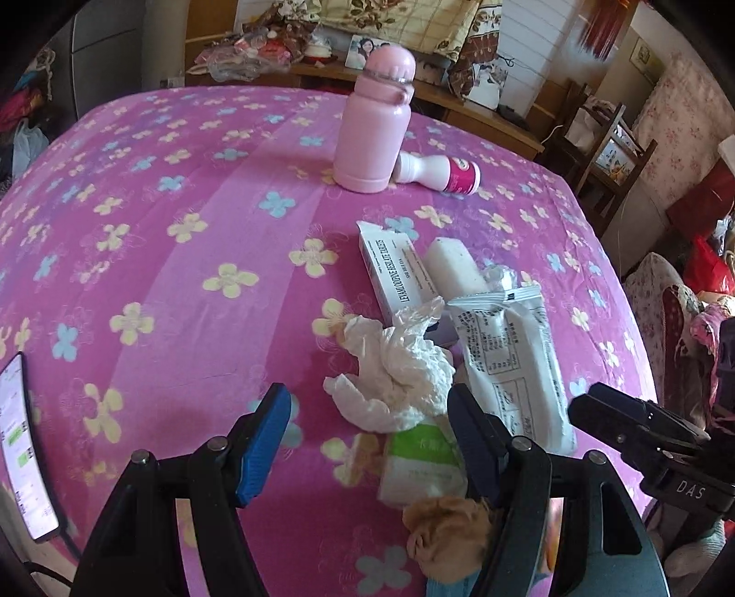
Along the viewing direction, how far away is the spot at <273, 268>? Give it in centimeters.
21.5 centimeters
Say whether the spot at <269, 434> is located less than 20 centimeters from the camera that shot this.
yep
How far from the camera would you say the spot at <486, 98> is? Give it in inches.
43.2 inches
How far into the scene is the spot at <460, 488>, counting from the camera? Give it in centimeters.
13.7 centimeters
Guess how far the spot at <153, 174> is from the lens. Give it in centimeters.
24.9 centimeters
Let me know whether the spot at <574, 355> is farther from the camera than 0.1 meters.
yep
